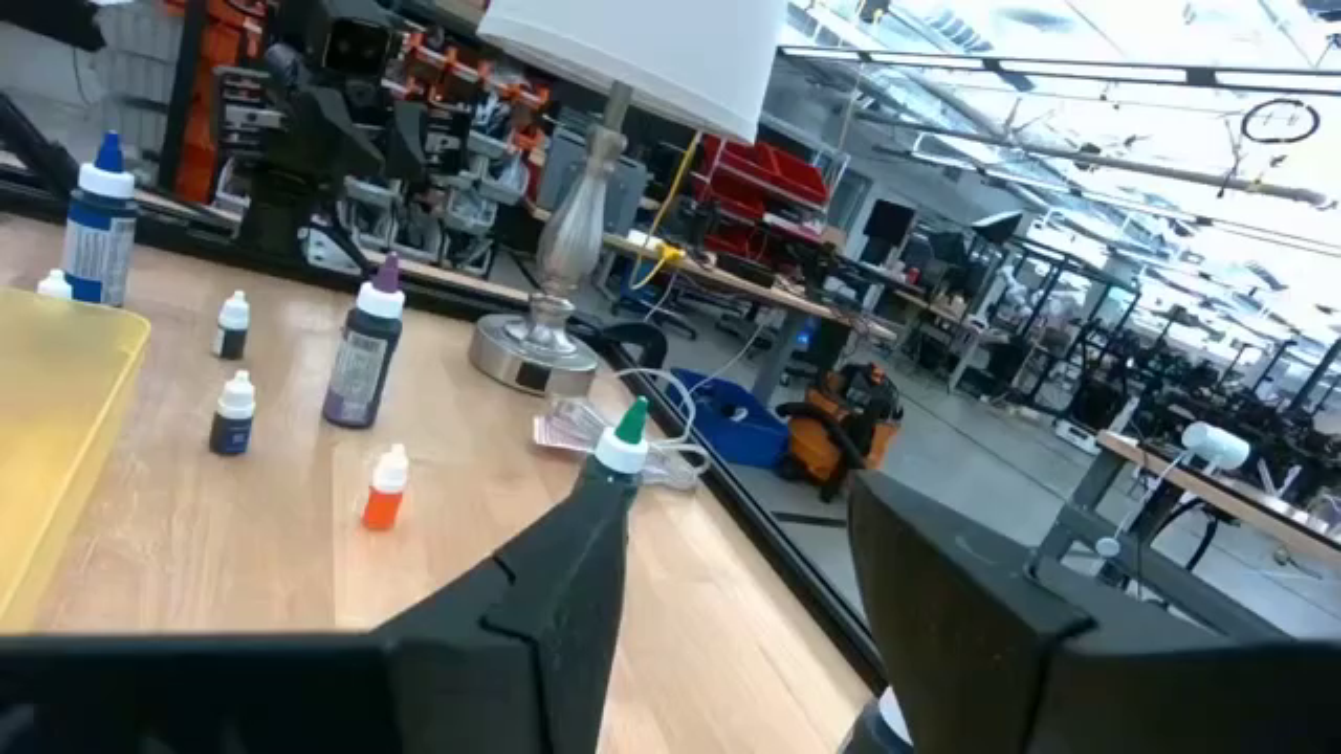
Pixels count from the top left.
Measured from the camera, the orange bottle located at [392, 463] is 36 cm away.
The z-distance from the camera to the purple-capped bottle located at [369, 338] is 43 cm.
The longest measurement of the purple-capped bottle located at [369, 338] is around 12 cm.
